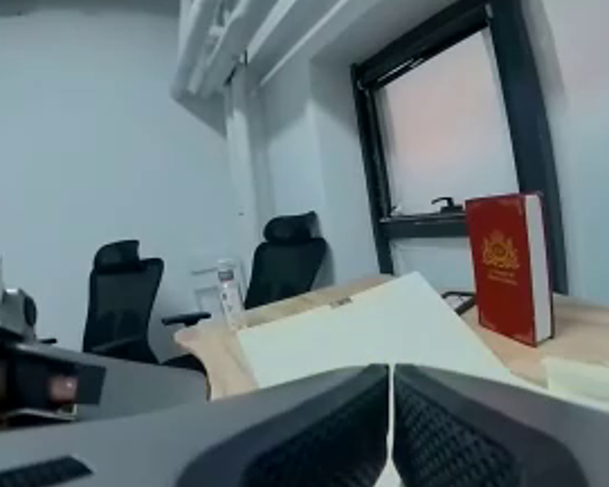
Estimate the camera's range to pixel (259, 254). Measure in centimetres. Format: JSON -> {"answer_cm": 187.7}
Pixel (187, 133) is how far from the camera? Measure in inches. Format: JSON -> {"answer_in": 89.3}
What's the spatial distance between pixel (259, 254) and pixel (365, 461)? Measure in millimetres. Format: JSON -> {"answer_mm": 1799}
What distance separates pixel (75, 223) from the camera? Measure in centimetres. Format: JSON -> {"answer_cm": 200.7}
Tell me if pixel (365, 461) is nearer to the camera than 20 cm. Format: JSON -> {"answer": true}
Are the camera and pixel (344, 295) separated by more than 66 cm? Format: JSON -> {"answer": true}
